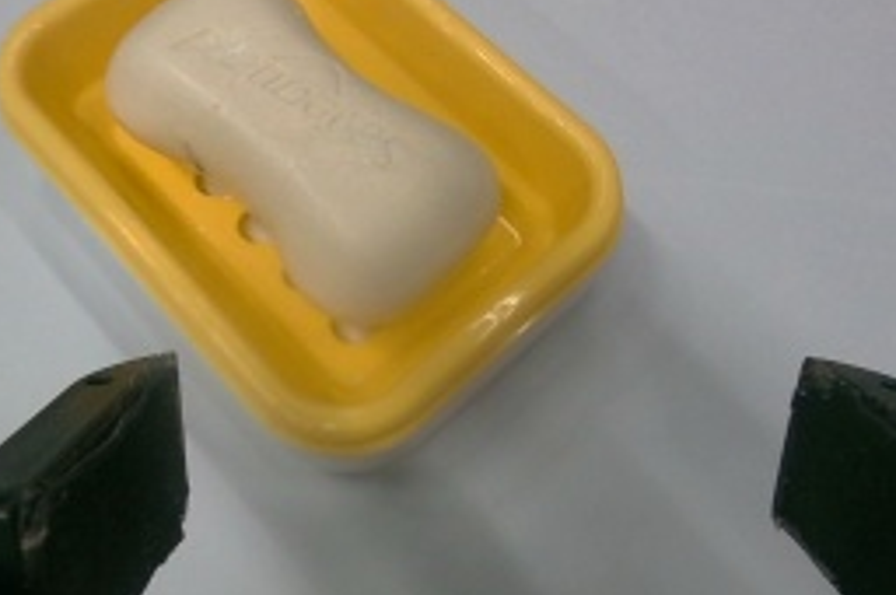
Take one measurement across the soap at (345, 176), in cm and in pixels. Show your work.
Actual size ~ 8.6 cm
Edge pixels: (164, 4), (445, 272)
Apparent size = sqrt((445 - 164)**2 + (272 - 4)**2) = 388 px
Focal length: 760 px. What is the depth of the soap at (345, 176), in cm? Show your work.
Distance = focal length * actual size / apparent size = 760 * 8.6 / 388 = 16.8 cm
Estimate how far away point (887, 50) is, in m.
0.219
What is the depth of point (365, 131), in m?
0.155
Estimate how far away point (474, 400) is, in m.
0.183
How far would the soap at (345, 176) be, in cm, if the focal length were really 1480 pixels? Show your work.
Distance = focal length * actual size / apparent size = 1480 * 8.6 / 388 = 32.8 cm
